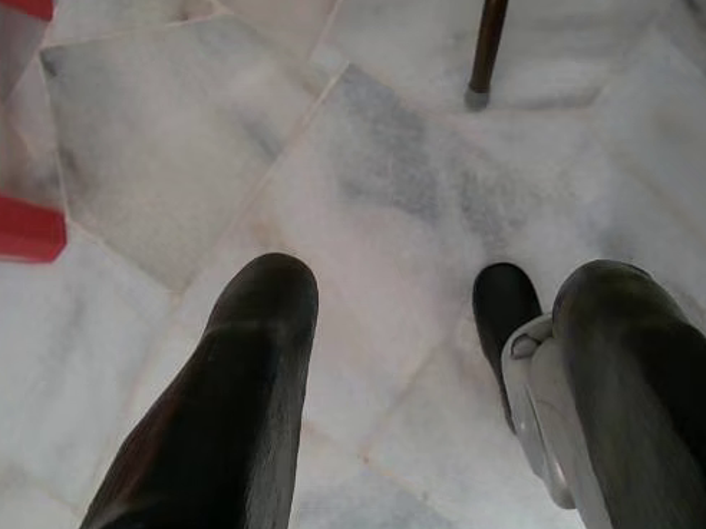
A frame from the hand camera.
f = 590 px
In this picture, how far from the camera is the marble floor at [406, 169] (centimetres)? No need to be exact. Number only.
64
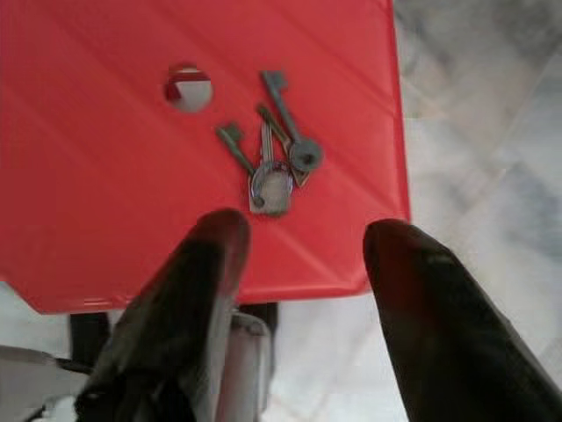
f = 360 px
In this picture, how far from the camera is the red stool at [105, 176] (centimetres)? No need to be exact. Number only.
22
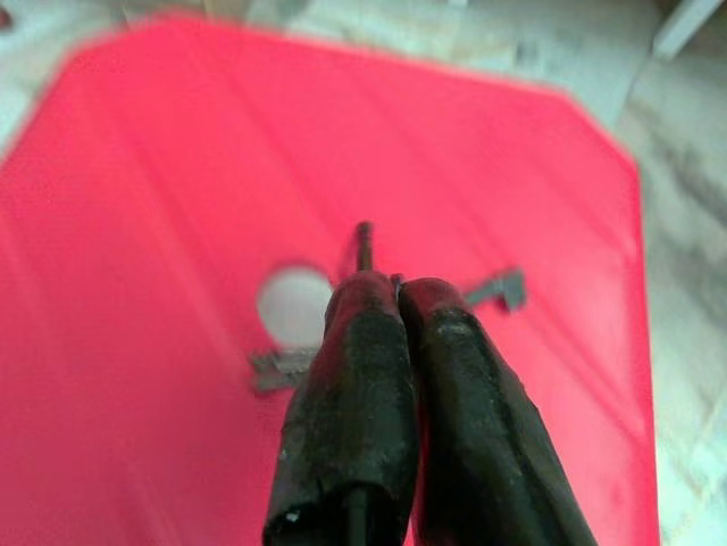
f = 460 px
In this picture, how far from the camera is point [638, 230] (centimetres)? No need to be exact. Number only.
19
